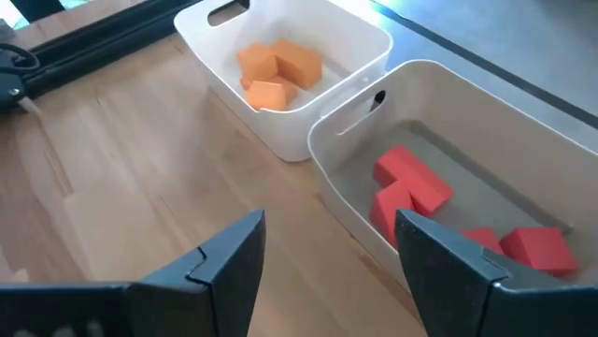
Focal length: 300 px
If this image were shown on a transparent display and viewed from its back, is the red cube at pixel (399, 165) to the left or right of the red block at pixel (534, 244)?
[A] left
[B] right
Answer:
[B] right
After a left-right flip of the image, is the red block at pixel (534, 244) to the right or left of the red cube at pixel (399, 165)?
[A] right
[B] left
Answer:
[B] left
